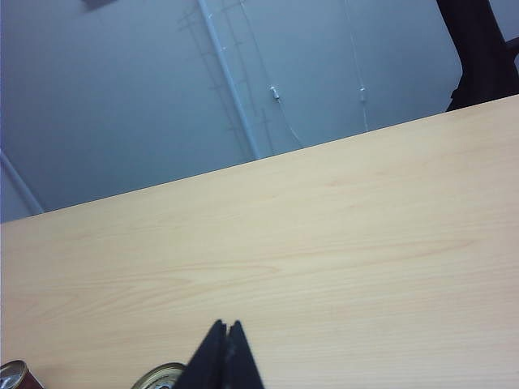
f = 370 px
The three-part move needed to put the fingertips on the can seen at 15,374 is 22.4 centimetres left, 23.9 centimetres down and 13.4 centimetres forward.
